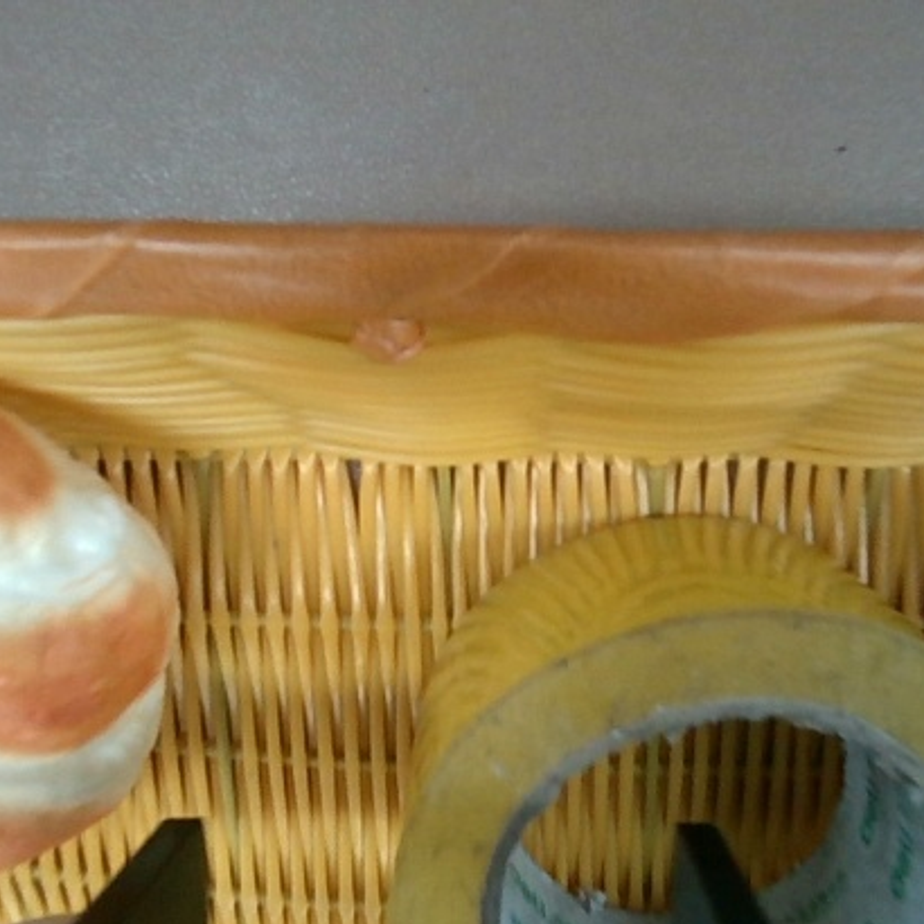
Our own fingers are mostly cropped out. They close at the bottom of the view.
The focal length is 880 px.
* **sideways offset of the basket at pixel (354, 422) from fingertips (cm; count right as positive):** -1.3
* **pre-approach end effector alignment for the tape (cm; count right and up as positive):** (3.4, 5.4)
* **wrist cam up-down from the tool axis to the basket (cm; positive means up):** 8.5
